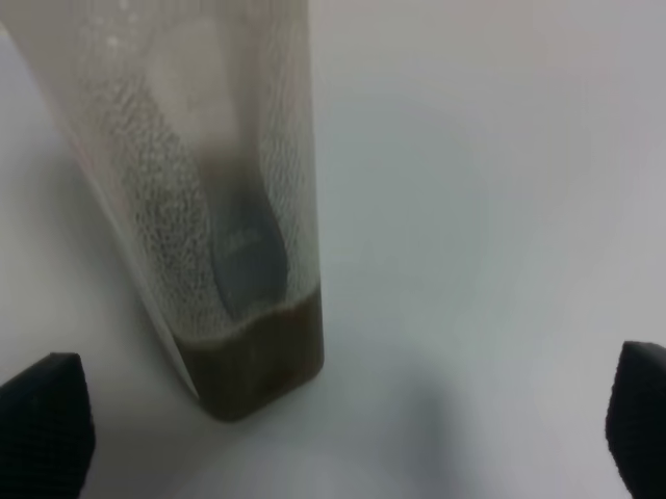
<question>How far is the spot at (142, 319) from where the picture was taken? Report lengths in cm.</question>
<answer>19</answer>
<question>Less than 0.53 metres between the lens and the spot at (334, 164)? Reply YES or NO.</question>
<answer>YES</answer>
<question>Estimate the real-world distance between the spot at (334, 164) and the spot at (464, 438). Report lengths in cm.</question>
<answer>11</answer>
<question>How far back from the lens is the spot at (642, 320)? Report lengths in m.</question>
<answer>0.19</answer>
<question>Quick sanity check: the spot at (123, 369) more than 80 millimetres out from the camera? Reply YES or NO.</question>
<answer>YES</answer>
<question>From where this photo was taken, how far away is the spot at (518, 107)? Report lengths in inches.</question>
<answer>10</answer>
